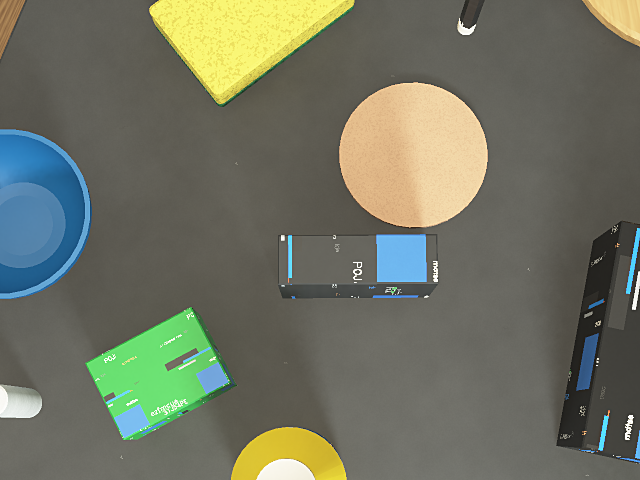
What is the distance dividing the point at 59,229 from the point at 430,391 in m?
0.25

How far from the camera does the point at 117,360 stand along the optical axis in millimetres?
656

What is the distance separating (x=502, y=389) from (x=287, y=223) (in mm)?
165

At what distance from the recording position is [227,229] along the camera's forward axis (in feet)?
2.36

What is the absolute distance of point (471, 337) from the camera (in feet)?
2.32

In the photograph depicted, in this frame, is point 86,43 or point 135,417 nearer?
point 135,417

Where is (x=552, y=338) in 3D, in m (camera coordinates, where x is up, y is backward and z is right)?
(-0.060, -0.706, 0.141)

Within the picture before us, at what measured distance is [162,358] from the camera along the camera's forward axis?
65.6cm

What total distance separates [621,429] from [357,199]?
0.21 meters

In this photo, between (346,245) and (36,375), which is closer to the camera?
(346,245)

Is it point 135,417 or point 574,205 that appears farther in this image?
point 574,205

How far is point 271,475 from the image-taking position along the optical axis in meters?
0.56

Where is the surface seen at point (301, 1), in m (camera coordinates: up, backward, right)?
(0.145, -0.709, -0.011)

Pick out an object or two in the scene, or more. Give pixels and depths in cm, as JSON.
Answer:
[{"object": "coaster", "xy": [413, 155], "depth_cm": 72.1}]

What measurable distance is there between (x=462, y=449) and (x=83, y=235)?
25.6 cm

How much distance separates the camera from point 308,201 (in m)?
0.72

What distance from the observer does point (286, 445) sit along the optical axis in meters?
0.59

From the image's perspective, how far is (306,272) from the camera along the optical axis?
643 millimetres
